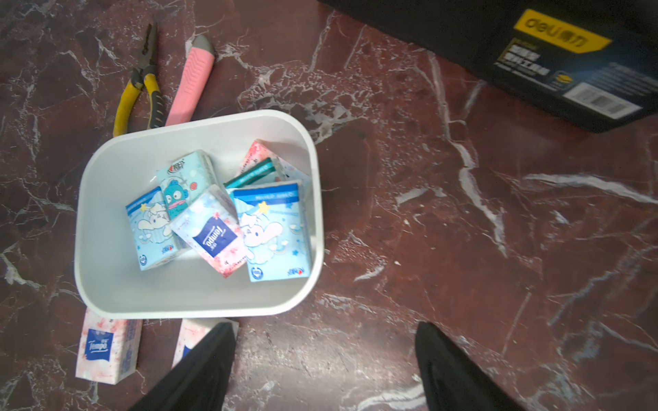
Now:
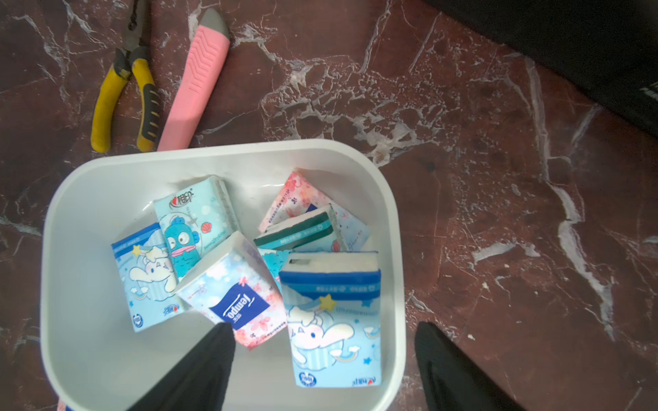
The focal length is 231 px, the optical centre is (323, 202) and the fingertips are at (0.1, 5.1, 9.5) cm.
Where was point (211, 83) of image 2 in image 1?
[201, 87]
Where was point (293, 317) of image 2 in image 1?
[243, 222]
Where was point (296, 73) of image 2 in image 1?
[263, 76]
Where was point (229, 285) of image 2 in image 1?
[206, 218]
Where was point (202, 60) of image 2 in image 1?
[193, 71]
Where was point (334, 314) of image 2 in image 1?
[269, 215]
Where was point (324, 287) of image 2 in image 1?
[260, 196]
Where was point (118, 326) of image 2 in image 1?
[128, 266]
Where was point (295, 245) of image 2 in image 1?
[250, 182]
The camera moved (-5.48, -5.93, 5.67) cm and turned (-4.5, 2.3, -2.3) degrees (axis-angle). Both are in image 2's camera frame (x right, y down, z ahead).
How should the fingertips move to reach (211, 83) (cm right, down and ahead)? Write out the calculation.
Same point in image 1: (201, 87)
Lens distortion: small, but non-square pixels can throw off triangulation
Depth ~ 21.4 cm
Right of the camera ~ -10.3 cm
Down from the camera ~ -10.3 cm
Offset = (right, down, depth) - fingertips = (-10.3, -10.3, 21.4) - (0.1, 5.1, 9.5) = (-10.4, -15.4, 11.9) cm
Would closing now pinch that exact spot? no
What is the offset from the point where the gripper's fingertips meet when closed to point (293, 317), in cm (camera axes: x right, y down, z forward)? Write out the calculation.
Same point in image 1: (243, 222)
Lens distortion: small
With the camera's turn undone = (243, 222) rotated by (4.5, -2.3, 2.3) degrees = (232, 201)
Parallax in y = 201 - 317 = -116 px
Pixels from centre = 201 - 202 = -1 px
Depth = (focal length * move down - pixels from centre * move ahead) / parallax = (231 * (-5.93) - (-1) * 5.67) / (-116) = (-1369.83 - (-5.67)) / (-116) = -1364.16 / (-116) = 11.8 cm
Right of the camera ~ -1.5 cm
Down from the camera ~ 5.4 cm
Offset = (right, down, depth) - fingertips = (-1.5, 5.4, 11.8) - (0.1, 5.1, 9.5) = (-1.6, 0.3, 2.3) cm
Would closing now pinch that exact spot? no
